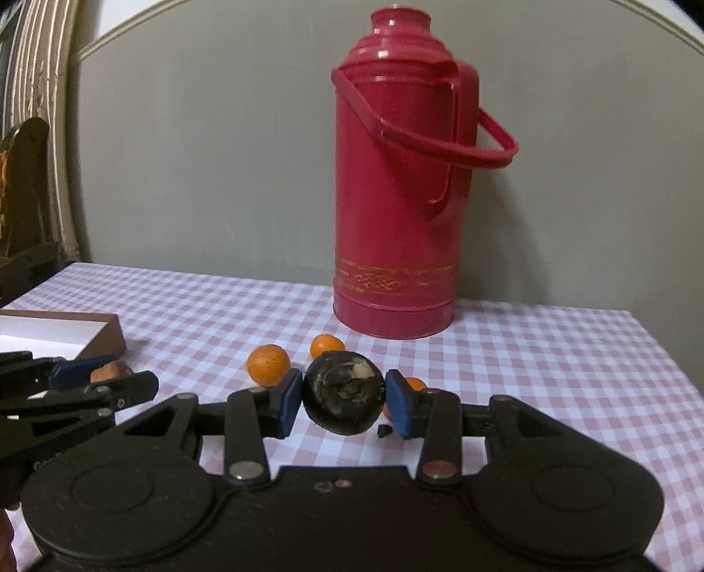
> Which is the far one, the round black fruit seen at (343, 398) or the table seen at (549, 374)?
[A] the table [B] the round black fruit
[A] the table
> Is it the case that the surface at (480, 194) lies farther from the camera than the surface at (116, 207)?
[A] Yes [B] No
[B] No
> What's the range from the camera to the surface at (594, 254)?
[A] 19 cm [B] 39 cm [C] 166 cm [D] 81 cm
[B] 39 cm
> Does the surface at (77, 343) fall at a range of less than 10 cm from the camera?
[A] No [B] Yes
[A] No
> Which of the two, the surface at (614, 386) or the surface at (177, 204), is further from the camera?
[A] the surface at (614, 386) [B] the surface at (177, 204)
[B] the surface at (177, 204)
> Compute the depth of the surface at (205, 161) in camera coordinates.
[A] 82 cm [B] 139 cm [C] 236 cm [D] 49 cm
[D] 49 cm
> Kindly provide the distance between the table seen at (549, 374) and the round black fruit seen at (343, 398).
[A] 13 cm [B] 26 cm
[B] 26 cm
